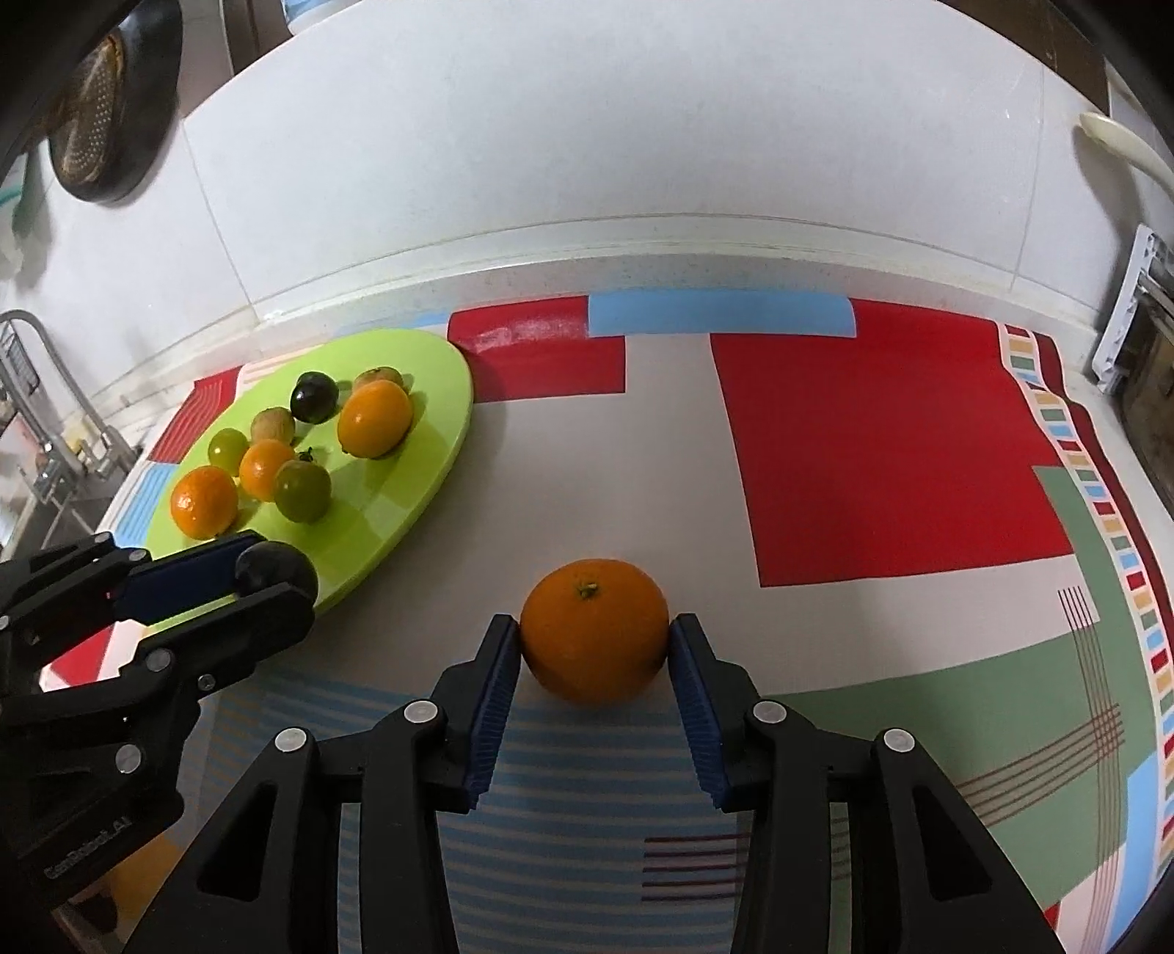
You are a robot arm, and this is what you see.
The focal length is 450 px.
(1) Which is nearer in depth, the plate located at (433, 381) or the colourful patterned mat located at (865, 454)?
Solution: Of the plate located at (433, 381) and the colourful patterned mat located at (865, 454), nearest the camera position is the colourful patterned mat.
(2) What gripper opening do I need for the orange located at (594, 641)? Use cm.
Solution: A grasp on the orange located at (594, 641) requires a jaw opening of about 3.8 cm.
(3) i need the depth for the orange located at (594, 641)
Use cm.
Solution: Relative to the camera, the orange located at (594, 641) sits at a depth of 10.4 cm.
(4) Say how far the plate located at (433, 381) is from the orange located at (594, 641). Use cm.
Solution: Straight-line distance, the plate located at (433, 381) to the orange located at (594, 641): 15.9 cm.
